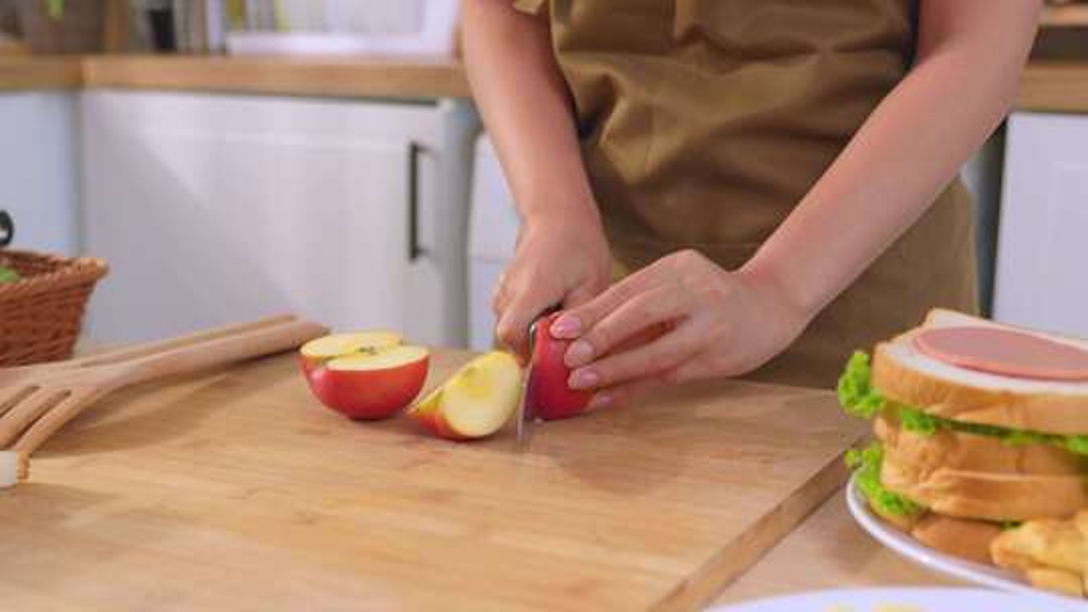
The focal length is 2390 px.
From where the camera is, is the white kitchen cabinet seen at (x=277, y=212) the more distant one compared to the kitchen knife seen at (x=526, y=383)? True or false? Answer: true
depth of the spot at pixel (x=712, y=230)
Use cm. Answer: roughly 188.4 cm
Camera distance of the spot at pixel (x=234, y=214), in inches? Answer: roughly 130.1 in
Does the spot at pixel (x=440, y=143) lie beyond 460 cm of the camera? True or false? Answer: false
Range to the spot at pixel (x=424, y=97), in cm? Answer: roughly 305.1 cm
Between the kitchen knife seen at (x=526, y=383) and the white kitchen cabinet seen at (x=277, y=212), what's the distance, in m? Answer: roughly 1.783 m
